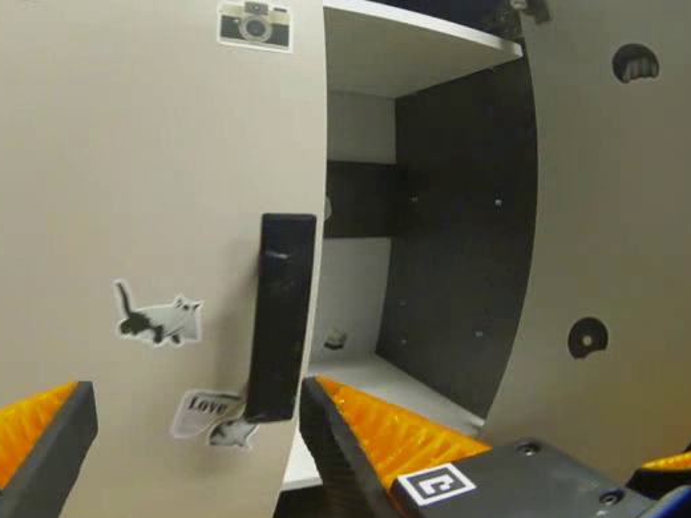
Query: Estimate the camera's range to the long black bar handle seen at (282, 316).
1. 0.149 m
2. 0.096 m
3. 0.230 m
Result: 3.
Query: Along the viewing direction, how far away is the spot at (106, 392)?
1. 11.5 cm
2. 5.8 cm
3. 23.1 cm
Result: 3.
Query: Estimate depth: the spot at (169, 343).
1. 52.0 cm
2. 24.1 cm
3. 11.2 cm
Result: 2.
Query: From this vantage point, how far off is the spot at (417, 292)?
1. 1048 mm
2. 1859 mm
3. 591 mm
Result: 3.
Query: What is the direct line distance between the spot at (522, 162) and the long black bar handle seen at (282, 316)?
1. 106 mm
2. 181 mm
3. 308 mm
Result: 3.
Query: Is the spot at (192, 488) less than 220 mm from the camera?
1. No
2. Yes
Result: 1.
